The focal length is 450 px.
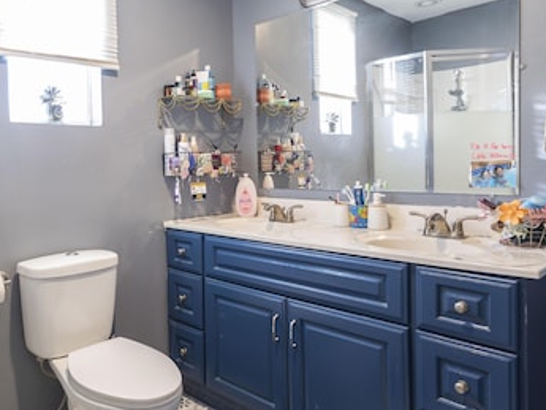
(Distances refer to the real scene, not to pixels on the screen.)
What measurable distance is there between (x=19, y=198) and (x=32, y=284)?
1.14 ft

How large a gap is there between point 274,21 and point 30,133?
140 centimetres

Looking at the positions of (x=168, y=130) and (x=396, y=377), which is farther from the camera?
(x=168, y=130)

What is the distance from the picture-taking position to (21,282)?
1.64 metres

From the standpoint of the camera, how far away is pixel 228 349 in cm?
200

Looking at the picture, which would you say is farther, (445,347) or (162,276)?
(162,276)

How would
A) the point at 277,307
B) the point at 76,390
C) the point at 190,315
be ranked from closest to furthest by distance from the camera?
the point at 76,390 → the point at 277,307 → the point at 190,315

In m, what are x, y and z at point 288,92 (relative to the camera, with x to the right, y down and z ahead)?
(0.07, -0.60, 2.41)

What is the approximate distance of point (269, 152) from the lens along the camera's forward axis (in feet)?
8.17

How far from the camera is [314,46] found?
7.55 feet

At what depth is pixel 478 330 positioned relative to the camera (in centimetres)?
143

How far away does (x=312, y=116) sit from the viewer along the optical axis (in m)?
2.34

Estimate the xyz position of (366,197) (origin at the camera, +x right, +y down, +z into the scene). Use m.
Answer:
(0.39, -0.04, 2.13)

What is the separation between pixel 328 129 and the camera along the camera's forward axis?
230cm

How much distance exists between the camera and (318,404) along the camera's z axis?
69.0 inches

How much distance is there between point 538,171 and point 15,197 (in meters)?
1.94

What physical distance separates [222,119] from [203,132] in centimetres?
15

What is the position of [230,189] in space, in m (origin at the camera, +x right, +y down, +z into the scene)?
(-0.25, -0.09, 2.56)

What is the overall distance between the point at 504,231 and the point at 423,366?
1.82ft

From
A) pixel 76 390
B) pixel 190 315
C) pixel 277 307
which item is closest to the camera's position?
pixel 76 390

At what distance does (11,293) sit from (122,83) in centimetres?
105

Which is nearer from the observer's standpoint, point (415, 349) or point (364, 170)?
point (415, 349)

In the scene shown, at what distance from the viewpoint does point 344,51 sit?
7.27ft
